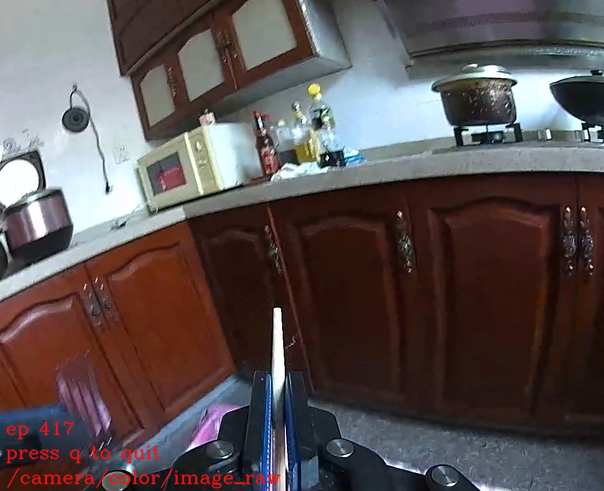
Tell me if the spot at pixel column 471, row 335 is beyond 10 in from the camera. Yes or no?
Yes
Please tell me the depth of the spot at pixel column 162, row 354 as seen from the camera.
41.8 in
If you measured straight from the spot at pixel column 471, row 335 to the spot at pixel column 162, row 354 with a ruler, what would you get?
38.7 in
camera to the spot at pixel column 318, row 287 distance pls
38.3 in
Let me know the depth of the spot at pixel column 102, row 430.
3.9 in
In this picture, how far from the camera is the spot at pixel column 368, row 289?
34.8 in
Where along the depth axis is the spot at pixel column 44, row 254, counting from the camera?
33.2 in
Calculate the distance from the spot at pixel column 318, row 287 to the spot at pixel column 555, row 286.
25.6 in
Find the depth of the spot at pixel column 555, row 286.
23.5 in
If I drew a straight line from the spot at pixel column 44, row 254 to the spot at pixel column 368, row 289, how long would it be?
39.3 in
